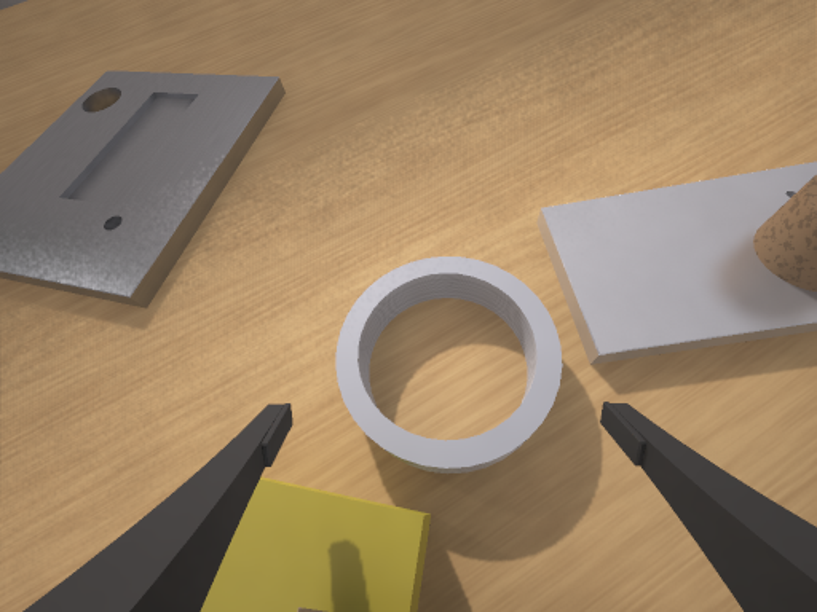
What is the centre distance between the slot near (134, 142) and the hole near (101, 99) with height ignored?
about 81 millimetres
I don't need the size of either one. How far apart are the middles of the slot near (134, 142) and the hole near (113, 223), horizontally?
about 81 millimetres
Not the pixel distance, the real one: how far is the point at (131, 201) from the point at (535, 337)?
about 264 millimetres
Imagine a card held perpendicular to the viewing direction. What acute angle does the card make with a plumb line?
about 61 degrees
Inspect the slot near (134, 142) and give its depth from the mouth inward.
about 4 millimetres
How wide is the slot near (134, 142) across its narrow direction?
about 44 millimetres
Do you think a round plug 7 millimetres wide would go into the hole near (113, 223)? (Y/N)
Y
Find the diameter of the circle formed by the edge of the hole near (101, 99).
about 33 millimetres
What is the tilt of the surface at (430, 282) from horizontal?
about 89 degrees
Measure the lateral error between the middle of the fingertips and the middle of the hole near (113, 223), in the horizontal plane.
about 246 millimetres
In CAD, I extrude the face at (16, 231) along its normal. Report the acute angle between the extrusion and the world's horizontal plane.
about 90 degrees
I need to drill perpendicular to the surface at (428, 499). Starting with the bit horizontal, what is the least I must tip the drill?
about 90 degrees
